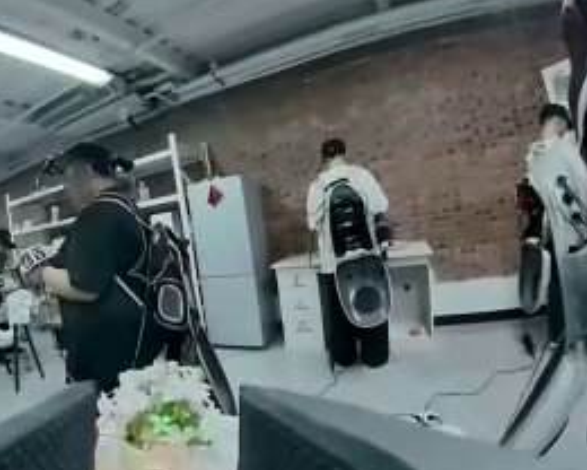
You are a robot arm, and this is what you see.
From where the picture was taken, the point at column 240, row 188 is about 2.8 metres away.
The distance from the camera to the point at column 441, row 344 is 2.8 metres.
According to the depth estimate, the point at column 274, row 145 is 3.3 metres from the camera.
